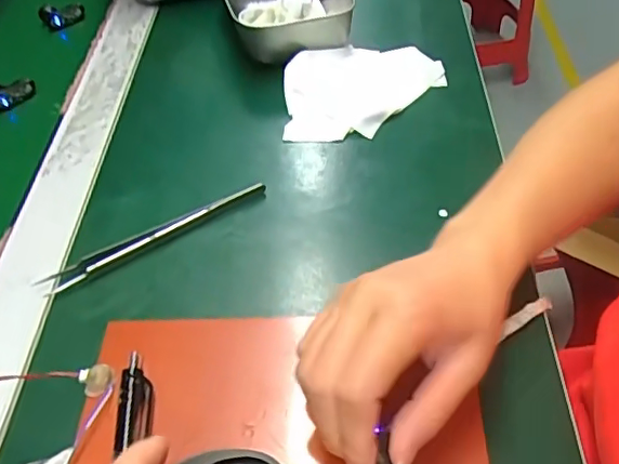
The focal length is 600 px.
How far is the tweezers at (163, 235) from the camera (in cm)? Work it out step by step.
Edges: (47, 288), (260, 183)
True size parallel to the image plane ≈ 15.3 cm
Apparent size = √((260 - 47)² + (288 - 183)²) = 237 px
Distance = focal length · true size / apparent size = 600 · 15.3 / 237 = 38.7 cm
